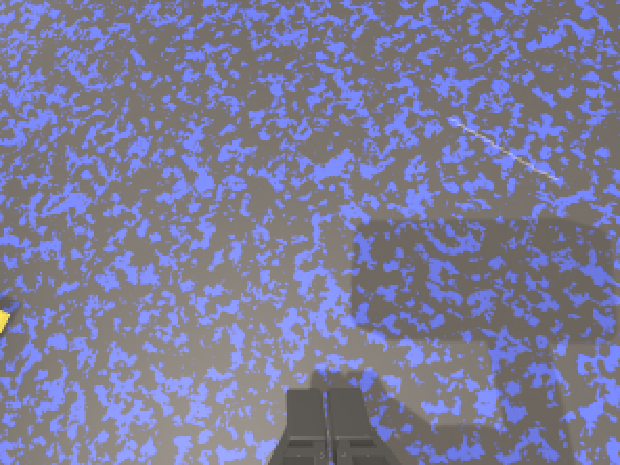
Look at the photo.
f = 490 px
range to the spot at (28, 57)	172 mm
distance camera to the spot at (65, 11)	176 mm
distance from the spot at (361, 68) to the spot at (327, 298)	77 mm
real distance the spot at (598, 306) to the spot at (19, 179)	182 mm
